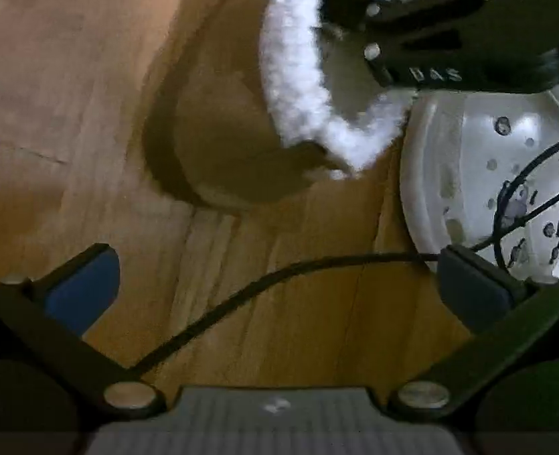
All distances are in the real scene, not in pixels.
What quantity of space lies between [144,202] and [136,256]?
2.6cm

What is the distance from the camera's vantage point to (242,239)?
0.270m

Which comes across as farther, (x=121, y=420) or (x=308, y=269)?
(x=308, y=269)

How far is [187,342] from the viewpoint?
0.842 feet

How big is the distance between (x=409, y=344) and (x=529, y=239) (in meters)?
0.124

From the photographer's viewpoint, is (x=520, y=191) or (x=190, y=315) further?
(x=520, y=191)

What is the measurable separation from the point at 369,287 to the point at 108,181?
0.195 meters

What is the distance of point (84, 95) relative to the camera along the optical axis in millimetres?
207

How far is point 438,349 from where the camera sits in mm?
406

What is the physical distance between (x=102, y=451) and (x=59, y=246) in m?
0.176

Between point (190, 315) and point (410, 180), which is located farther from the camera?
point (410, 180)

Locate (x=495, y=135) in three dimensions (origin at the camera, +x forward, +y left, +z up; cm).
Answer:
(30.0, -14.1, 5.6)

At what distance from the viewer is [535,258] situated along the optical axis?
0.364m

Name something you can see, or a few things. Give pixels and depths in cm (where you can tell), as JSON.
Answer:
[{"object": "white perforated clog", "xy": [491, 175], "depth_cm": 30.6}, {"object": "cable", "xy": [262, 282]}, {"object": "brown suede boot", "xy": [243, 135]}, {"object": "white fleece collar", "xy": [296, 68]}]

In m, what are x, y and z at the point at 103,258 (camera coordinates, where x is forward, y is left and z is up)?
(0.124, 0.046, -0.009)

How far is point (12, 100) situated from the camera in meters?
0.187

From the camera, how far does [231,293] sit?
270 millimetres

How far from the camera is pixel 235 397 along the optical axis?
6.6 centimetres
